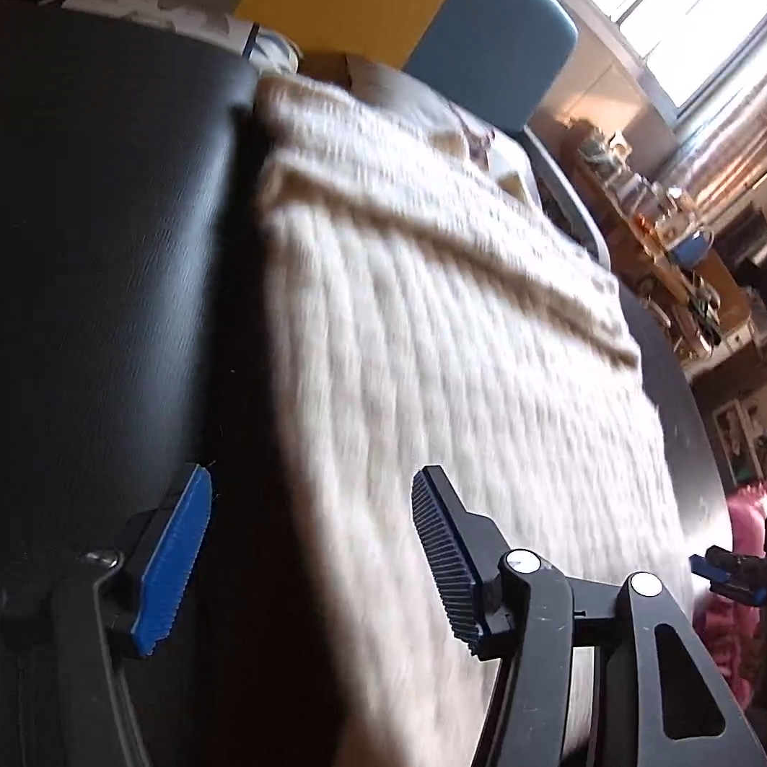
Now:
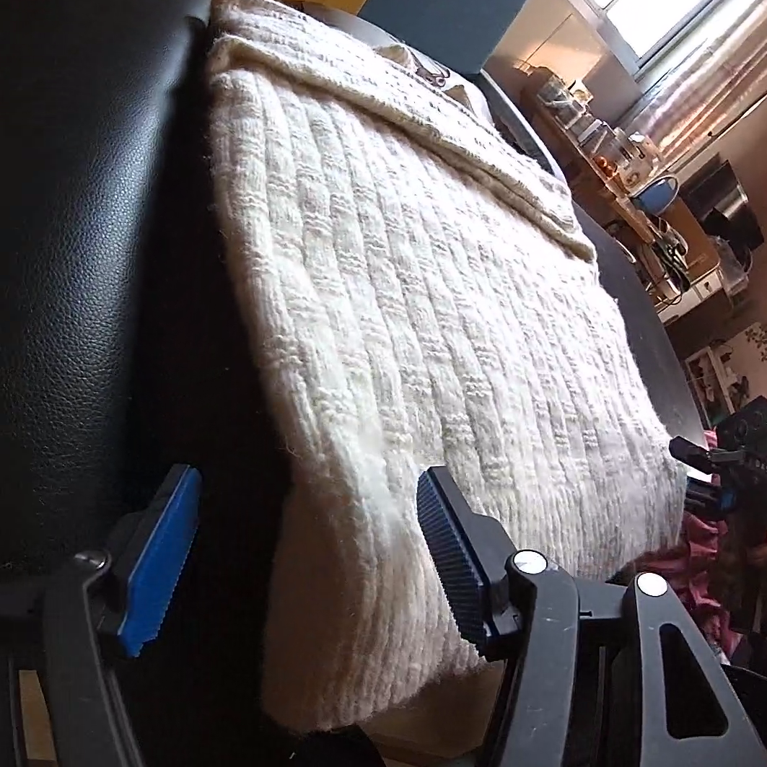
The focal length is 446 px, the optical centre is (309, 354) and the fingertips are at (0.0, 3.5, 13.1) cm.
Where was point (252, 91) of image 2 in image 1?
[310, 238]
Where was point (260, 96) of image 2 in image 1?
[319, 245]
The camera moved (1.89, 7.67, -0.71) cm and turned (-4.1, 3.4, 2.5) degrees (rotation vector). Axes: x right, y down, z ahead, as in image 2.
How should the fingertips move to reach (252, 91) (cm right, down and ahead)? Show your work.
Match in image 1: (310, 238)
Lens distortion: too large to triangulate
Depth ≈ 21.6 cm
Right of the camera ≈ -3.2 cm
Down from the camera ≈ -14.7 cm
From the fingertips = (right, down, depth) − fingertips = (-3.2, -14.7, 21.6) − (0.0, 3.5, 13.1) = (-3.2, -18.2, 8.5) cm
Between the fingers? no
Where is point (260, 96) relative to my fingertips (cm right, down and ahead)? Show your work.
Match in image 1: (319, 245)
Lens distortion: too large to triangulate
Depth ≈ 21.7 cm
Right of the camera ≈ -2.7 cm
Down from the camera ≈ -14.4 cm
From the fingertips = (right, down, depth) − fingertips = (-2.7, -14.4, 21.7) − (0.0, 3.5, 13.1) = (-2.7, -17.9, 8.6) cm
Between the fingers? no
